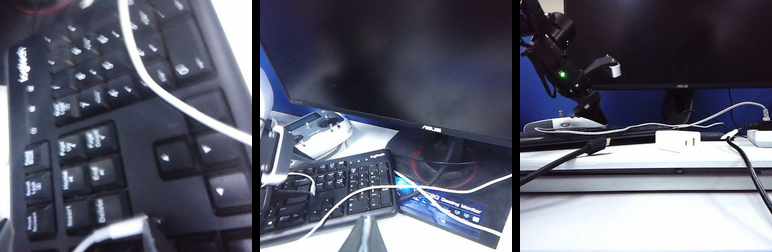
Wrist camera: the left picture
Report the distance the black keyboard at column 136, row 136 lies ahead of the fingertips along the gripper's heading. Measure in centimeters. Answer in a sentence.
Along the gripper's pointing direction, the black keyboard at column 136, row 136 lies ahead of the fingertips by 4.6 centimeters.
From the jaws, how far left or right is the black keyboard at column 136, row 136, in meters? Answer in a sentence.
For the fingers to line up with the black keyboard at column 136, row 136, the hand should shift 0.029 meters right.
